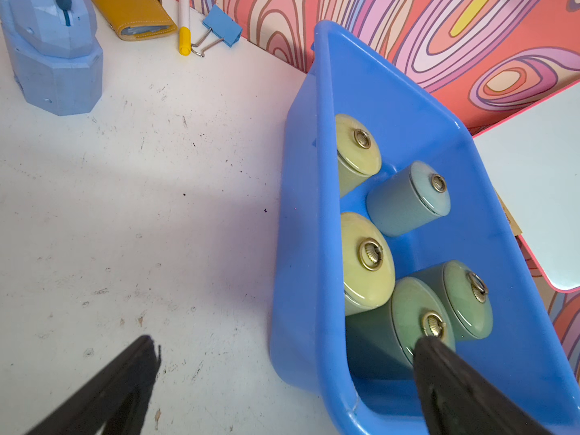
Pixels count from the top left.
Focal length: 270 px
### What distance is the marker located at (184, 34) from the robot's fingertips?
about 0.385 m

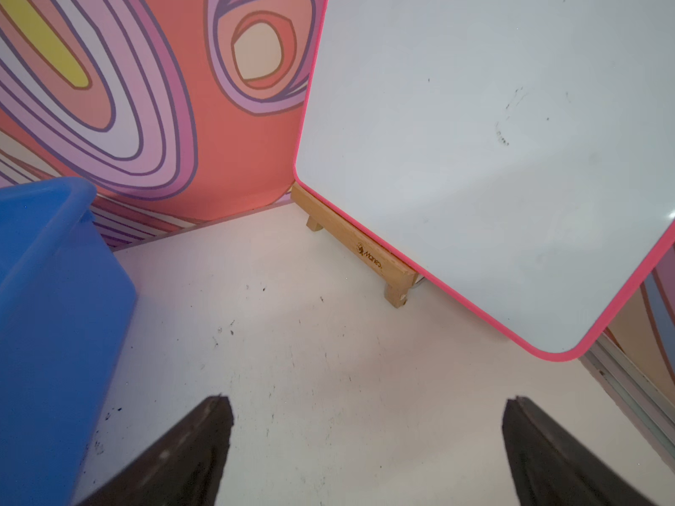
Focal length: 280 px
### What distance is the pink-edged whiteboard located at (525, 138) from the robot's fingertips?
about 0.191 m

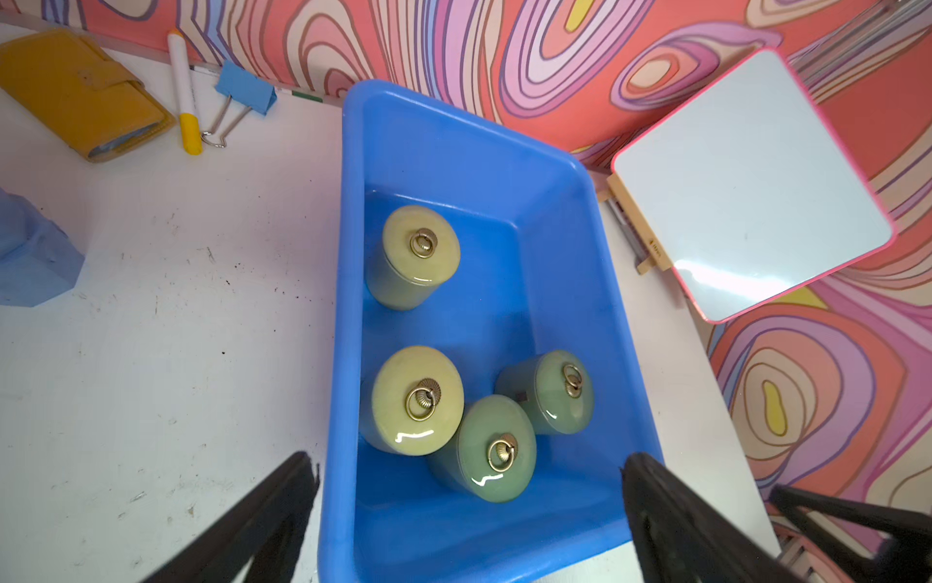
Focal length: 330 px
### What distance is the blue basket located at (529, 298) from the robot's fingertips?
about 0.388 m

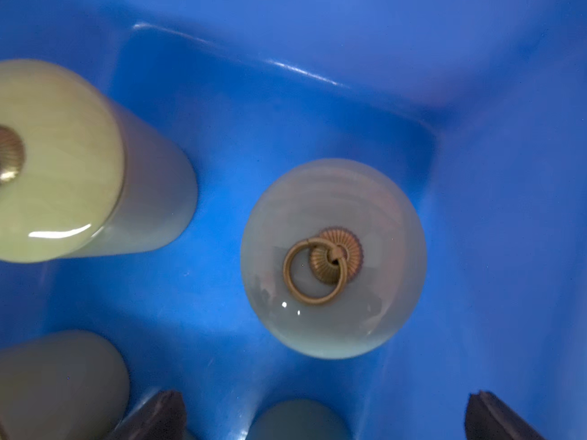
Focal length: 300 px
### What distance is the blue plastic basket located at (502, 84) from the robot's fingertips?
about 0.171 m

